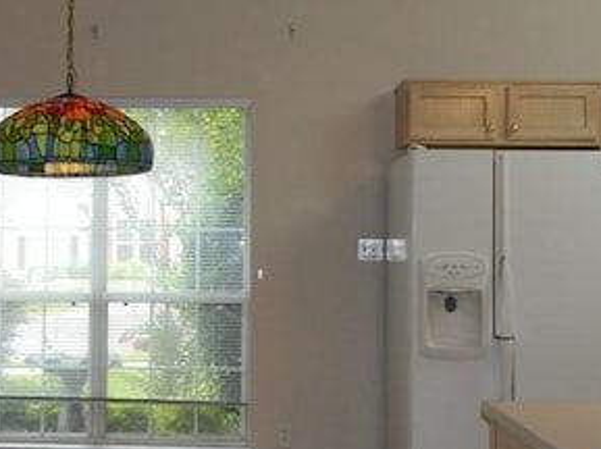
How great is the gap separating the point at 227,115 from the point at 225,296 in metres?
0.96

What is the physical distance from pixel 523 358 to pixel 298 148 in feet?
5.01

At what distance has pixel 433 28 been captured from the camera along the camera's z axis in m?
4.64

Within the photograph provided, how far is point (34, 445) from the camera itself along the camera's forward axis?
4.52 meters

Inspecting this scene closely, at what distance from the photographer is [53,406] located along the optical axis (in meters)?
4.60

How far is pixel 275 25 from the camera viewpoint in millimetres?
4616

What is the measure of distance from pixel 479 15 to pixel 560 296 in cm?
157

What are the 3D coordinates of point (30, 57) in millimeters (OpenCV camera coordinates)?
(-1432, -888, 4534)

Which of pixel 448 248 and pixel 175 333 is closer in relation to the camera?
pixel 448 248

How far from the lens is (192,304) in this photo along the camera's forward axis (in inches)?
183

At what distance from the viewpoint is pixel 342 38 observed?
462 cm

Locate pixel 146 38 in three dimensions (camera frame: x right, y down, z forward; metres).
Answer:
(-0.81, -0.98, 4.57)

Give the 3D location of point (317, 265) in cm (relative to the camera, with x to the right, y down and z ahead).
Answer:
(8, 21, 461)

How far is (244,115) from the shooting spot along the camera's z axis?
15.3ft

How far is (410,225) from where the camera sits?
394 cm

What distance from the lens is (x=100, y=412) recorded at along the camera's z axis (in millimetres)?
4599

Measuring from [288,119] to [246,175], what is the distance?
36 cm

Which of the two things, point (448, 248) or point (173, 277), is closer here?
point (448, 248)

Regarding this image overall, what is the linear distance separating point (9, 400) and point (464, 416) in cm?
234

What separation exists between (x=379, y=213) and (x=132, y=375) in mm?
1555

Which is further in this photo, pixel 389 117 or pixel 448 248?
pixel 389 117
